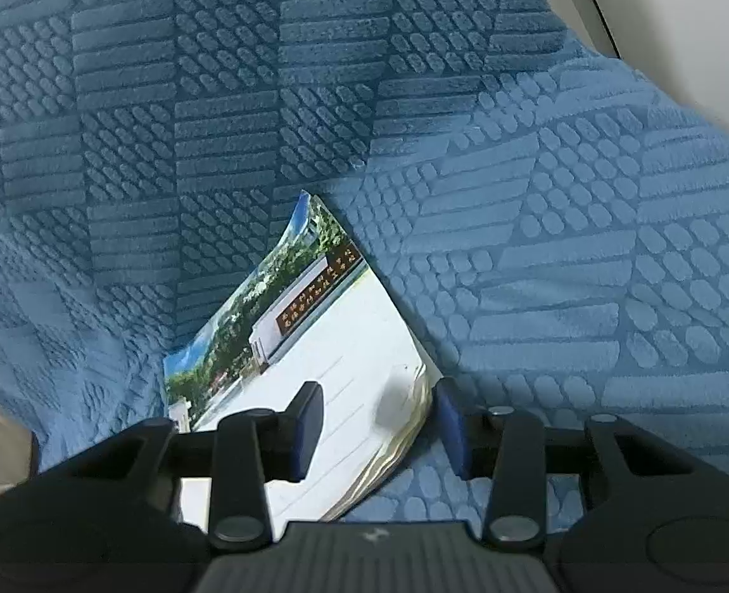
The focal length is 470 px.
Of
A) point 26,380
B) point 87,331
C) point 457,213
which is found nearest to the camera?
point 457,213

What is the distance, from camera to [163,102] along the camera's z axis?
239 mm

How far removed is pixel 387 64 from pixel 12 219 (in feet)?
0.873

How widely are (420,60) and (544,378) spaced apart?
18.8cm

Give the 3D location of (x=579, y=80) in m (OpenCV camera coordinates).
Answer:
(0.112, -0.112, 0.211)

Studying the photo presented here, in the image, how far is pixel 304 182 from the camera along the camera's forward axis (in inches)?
11.51

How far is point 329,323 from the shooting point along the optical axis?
0.780 feet

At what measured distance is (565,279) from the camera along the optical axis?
166 millimetres

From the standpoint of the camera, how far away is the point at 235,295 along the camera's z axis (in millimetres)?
316

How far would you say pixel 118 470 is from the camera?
7.8 centimetres

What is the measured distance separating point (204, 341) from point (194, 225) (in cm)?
8.2

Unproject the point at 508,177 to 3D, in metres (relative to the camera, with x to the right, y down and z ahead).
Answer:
(0.068, -0.056, 0.211)

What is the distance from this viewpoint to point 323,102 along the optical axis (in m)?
0.258

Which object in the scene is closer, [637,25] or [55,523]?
[55,523]

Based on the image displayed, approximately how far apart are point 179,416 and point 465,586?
0.287 meters

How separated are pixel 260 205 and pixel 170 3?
0.140 metres

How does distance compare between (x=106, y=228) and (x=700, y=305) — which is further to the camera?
(x=106, y=228)

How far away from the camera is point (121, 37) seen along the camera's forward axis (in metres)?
0.206

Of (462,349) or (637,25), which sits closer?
(462,349)

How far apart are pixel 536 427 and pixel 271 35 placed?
23.3 cm

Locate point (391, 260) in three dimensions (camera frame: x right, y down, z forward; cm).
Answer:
(1.4, -1.8, 23.6)

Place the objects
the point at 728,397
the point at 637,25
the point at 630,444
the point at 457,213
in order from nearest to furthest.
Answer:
the point at 630,444
the point at 728,397
the point at 457,213
the point at 637,25

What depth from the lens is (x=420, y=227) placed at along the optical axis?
0.764 feet
